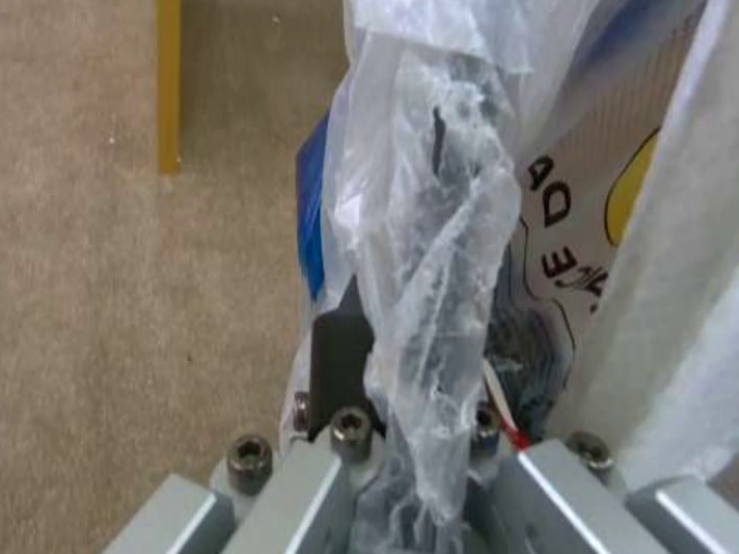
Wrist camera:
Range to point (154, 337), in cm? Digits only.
50.2
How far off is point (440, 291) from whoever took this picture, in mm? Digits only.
95
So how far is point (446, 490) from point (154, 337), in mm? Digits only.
471
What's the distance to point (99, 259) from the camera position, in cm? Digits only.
53.3
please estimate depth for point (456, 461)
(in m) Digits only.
0.094
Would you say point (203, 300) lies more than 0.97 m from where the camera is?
no
